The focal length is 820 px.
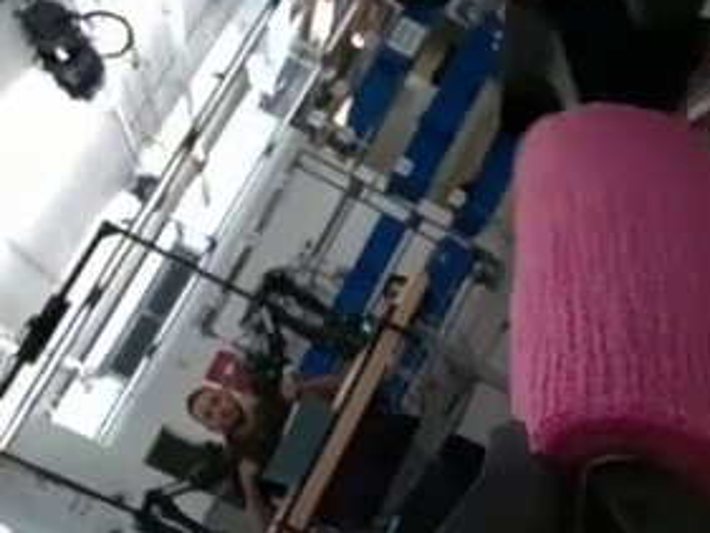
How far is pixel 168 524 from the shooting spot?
314.4 cm

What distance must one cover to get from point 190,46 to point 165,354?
2172 mm

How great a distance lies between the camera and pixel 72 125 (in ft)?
16.12

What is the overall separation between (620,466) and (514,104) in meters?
0.17

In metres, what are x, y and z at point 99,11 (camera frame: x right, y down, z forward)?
(-1.335, -1.356, 4.773)

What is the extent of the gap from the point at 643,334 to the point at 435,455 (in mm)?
2662

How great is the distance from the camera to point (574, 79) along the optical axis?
0.636 ft

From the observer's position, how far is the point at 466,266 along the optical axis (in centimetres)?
512.2

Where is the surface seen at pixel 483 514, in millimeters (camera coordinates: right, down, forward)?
(12, 24, 76)

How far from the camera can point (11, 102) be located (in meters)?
4.43

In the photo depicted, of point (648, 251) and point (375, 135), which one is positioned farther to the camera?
point (375, 135)

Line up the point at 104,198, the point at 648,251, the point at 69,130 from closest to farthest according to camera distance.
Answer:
the point at 648,251 → the point at 69,130 → the point at 104,198

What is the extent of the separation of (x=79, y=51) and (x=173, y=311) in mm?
1432

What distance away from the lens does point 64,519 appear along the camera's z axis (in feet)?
13.51

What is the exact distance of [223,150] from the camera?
5.43 metres

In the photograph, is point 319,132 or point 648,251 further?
point 319,132

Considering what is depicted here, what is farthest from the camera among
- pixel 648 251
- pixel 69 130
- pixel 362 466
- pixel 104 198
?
pixel 104 198

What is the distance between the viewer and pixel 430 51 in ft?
17.76

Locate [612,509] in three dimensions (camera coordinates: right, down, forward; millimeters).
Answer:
(26, 24, 77)

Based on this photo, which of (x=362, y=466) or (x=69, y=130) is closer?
(x=362, y=466)

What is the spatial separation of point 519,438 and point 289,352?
3.00 metres

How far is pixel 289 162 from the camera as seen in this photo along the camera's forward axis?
536.6 centimetres

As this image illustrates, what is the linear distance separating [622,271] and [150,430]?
177.17 inches
